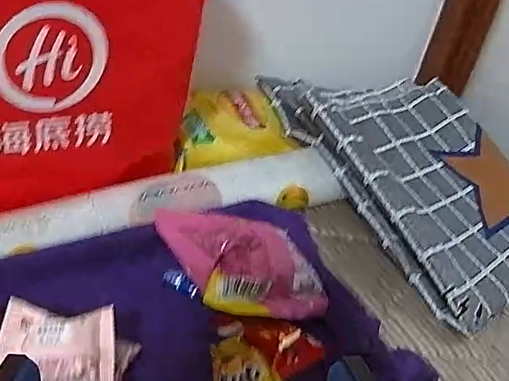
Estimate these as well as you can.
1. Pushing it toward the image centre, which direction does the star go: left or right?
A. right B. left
B
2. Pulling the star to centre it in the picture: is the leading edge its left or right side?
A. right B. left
B
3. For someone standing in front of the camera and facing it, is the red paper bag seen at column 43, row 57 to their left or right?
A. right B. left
A
